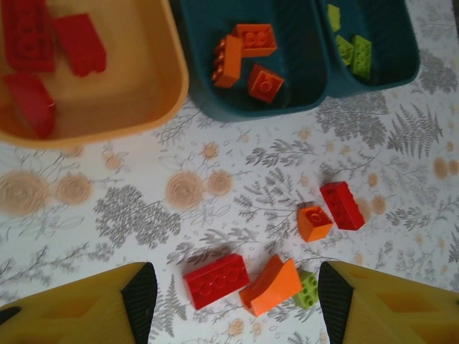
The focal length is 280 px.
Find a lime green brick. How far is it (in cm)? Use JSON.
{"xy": [308, 289], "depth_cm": 32.8}
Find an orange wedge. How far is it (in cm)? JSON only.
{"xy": [271, 287], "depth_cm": 29.6}
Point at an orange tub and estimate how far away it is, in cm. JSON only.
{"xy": [179, 82], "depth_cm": 25.2}
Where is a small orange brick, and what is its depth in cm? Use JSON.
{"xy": [314, 222], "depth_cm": 33.9}
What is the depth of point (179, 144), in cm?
30.6
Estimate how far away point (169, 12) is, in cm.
25.1
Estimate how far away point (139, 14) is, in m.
0.298
